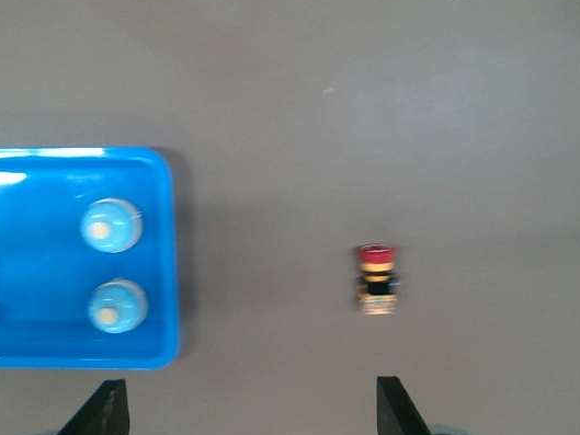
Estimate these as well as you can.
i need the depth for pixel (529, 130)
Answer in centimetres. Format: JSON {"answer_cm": 48.5}
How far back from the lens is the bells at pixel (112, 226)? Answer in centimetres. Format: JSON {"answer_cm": 46.4}
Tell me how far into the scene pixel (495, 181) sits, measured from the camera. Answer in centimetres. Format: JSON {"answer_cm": 49.3}
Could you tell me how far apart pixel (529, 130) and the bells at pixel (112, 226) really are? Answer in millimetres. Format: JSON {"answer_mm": 479}
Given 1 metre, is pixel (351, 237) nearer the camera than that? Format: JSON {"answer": true}
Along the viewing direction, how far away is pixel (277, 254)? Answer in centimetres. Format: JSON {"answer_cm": 50.6}
